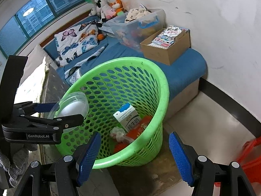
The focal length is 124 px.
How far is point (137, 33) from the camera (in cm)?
72.8
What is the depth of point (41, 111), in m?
0.20
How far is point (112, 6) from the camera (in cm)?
102.0
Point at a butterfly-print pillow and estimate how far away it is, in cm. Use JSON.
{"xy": [73, 44], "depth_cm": 127.5}
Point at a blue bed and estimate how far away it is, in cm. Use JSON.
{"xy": [184, 68], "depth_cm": 62.8}
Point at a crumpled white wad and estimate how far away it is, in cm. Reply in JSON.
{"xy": [118, 132], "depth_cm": 40.6}
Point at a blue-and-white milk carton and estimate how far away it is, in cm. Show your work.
Location: (126, 117)
Edges: (120, 123), (136, 110)
Size in pixels = sqrt((136 - 120)^2 + (123 - 110)^2) = 21 px
True size ≈ 6.3 cm
Depth = focal length * true size / size in pixels = 124 * 6.3 / 21 = 37.2 cm
